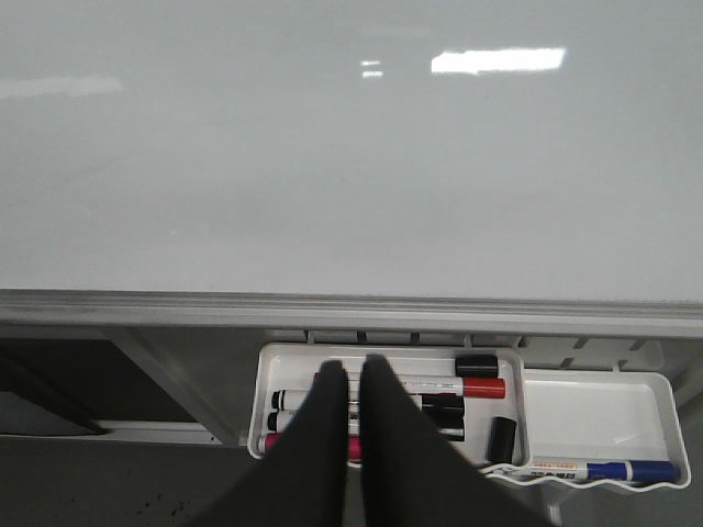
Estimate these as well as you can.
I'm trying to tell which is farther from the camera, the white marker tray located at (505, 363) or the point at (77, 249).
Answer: That's the white marker tray located at (505, 363).
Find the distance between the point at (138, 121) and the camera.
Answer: It's roughly 9.9 inches from the lens.
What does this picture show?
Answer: A glossy white board with a metal edge stands above two white trays holding markers, with a dark gripper in the foreground.
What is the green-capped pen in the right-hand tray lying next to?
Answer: Its cap is blue, not green; it lies along the tray's front edge.
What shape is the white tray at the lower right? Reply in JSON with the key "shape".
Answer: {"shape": "rectangular with rounded corners"}
